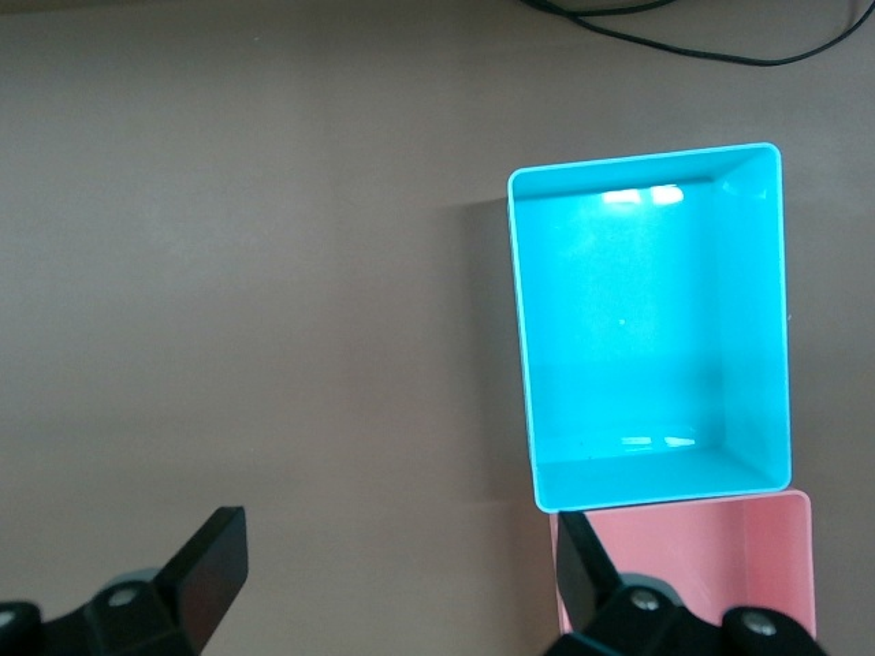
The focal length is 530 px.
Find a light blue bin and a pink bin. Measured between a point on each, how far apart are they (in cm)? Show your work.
Light blue bin: at (648, 258), depth ≈ 56.9 cm
Pink bin: at (730, 552), depth ≈ 59.4 cm
Gap in the image plane ≈ 34.5 cm
Depth gap = 59.4 - 56.9 = 2.5 cm
Distance = √(gap in the image plane² + depth gap²) = √(34.5² + 2.5²) = 34.6 cm
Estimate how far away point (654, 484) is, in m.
0.517
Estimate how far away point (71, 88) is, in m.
0.566
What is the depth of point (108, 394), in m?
0.593
